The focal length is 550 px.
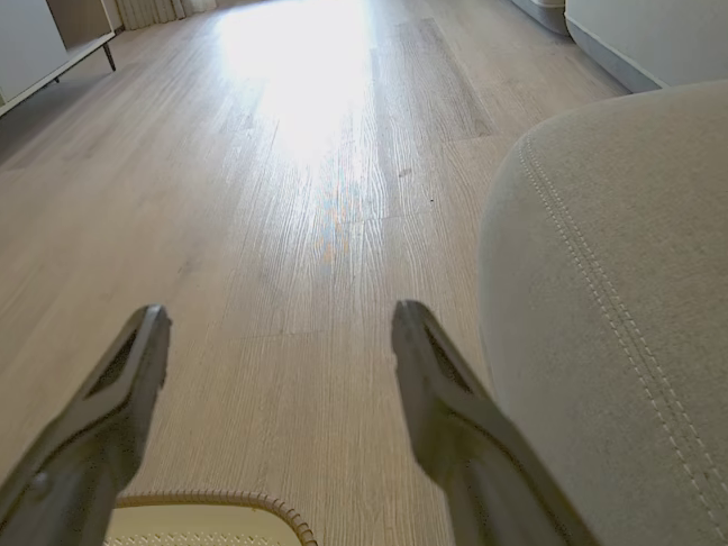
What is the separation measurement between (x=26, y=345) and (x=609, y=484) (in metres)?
0.93

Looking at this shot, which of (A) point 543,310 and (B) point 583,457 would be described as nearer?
(B) point 583,457

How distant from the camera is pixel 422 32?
205.7 cm

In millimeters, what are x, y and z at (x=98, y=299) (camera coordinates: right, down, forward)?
(-490, 53, 986)

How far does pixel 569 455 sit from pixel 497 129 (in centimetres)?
106.1

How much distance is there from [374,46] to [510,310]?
1776 millimetres

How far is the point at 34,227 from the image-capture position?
4.182ft

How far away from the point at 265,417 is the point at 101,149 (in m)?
1.27

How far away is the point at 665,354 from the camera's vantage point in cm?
27.9

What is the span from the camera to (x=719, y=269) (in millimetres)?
299

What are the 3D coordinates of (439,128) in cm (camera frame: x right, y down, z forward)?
(17.6, -33.8, 134.3)

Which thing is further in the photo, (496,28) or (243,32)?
(243,32)

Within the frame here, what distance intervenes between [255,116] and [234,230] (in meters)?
0.65

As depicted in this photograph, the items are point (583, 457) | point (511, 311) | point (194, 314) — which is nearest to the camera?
point (583, 457)

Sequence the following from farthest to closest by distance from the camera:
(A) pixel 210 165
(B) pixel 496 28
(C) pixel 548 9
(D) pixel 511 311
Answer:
(B) pixel 496 28 > (C) pixel 548 9 > (A) pixel 210 165 > (D) pixel 511 311

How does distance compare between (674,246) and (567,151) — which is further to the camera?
(567,151)

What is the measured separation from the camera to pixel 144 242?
113.2 centimetres

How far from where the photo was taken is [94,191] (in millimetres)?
1389

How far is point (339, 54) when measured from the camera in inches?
78.90

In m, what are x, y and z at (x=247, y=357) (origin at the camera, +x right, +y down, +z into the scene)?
(-0.169, 0.125, 0.809)

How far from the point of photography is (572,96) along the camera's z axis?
53.90 inches

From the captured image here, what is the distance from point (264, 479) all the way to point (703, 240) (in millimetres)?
508

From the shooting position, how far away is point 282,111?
1623 millimetres
